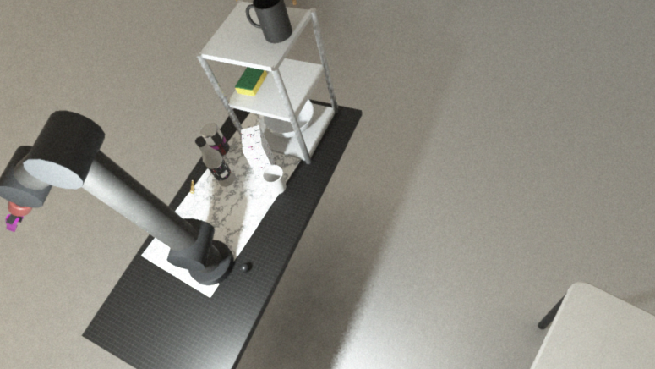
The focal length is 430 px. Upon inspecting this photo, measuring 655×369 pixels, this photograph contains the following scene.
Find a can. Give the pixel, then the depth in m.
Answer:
(215, 138), 1.475 m

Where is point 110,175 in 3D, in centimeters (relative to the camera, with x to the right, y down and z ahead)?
(-46.1, -1.9, 88.1)

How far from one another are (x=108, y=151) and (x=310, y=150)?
1.724 meters

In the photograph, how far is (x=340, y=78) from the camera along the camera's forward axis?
2.575 meters

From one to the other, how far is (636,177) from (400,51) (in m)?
1.376

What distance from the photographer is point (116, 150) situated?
2593 millimetres

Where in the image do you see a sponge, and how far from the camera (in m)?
(250, 81), 1.365 m

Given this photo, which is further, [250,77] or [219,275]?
[250,77]

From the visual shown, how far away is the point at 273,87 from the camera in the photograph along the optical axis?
138.0cm

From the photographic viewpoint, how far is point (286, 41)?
3.816 ft

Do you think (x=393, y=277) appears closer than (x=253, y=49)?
No

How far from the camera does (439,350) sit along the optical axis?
5.566 ft

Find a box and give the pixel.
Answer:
[257, 150]

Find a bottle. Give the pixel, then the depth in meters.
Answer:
(215, 163), 1.373 meters

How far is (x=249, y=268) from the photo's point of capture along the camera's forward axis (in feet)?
4.278

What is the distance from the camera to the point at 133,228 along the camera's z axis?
225.9 cm

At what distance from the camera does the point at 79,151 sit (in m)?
0.797

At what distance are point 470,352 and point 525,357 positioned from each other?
19.4cm

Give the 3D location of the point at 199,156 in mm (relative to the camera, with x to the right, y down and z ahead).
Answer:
(-745, -166, 2446)

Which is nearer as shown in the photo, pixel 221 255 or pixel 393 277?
pixel 221 255

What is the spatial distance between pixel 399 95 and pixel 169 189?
140.1 centimetres
